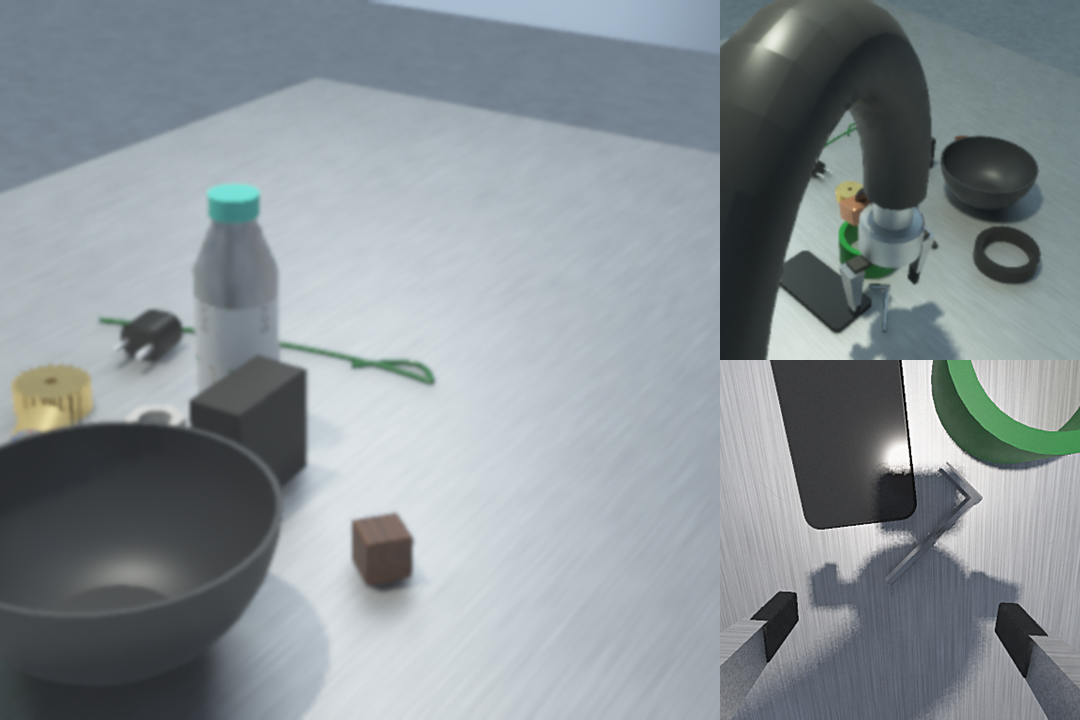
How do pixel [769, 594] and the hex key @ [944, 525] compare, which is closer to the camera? hex key @ [944, 525]
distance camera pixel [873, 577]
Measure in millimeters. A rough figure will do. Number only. 161
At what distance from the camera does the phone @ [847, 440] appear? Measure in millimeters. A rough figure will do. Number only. 132
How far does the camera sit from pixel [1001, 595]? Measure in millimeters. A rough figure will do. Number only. 161
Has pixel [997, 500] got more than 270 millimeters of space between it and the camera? No
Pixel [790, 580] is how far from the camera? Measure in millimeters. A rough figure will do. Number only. 164
